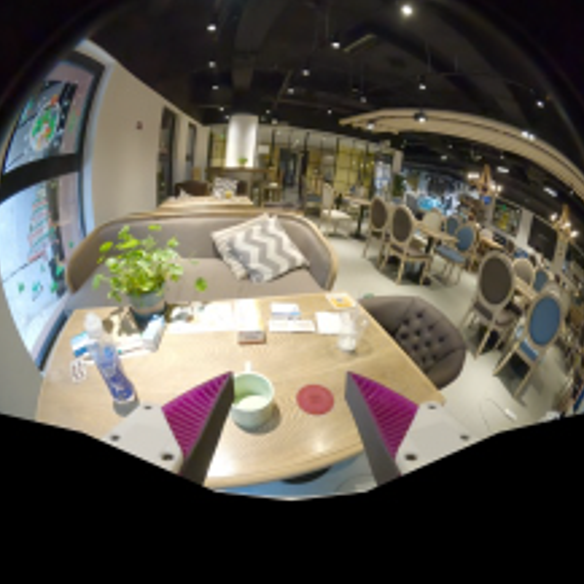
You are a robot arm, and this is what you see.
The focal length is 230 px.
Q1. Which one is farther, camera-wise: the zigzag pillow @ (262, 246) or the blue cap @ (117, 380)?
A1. The zigzag pillow

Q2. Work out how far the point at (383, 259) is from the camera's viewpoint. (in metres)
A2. About 3.37 meters

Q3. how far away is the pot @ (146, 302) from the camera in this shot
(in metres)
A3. About 0.64 meters

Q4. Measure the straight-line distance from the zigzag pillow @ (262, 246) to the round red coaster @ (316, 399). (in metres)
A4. About 1.14 meters

